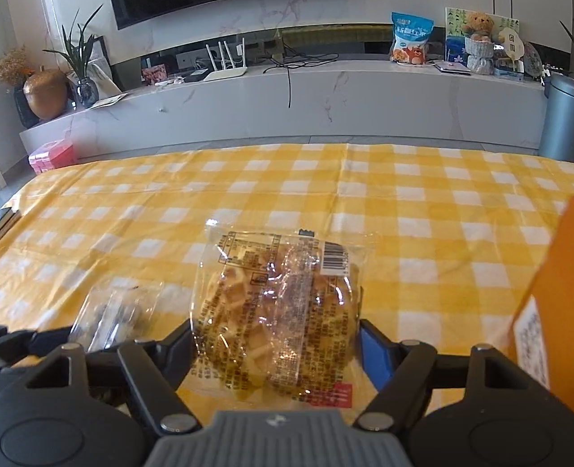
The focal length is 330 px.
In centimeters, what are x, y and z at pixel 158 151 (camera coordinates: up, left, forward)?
(41.5, 63.9, 156.9)

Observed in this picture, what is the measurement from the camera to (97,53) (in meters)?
1.539

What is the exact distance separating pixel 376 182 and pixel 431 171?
0.244 feet

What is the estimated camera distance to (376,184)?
0.347 m

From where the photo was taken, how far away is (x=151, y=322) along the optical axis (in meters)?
0.236

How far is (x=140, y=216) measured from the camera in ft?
1.175

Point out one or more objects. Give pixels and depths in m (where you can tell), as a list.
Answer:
- grey bin (568, 118)
- marble counter (328, 96): 1.313 m
- candy pack (118, 311): 0.220 m

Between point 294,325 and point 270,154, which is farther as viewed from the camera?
point 270,154

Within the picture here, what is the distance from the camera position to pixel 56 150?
1.550m

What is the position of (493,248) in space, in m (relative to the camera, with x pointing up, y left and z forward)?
(-0.011, -0.180, 0.252)

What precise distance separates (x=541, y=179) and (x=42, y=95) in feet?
7.617

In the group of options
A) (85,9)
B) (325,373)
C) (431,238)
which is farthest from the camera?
(85,9)

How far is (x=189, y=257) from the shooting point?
0.292 m

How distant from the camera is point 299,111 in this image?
1.374 metres

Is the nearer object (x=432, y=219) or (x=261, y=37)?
(x=432, y=219)

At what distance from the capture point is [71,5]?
1.329 m

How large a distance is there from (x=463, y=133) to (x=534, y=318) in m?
1.373

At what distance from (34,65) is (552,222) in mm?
2627
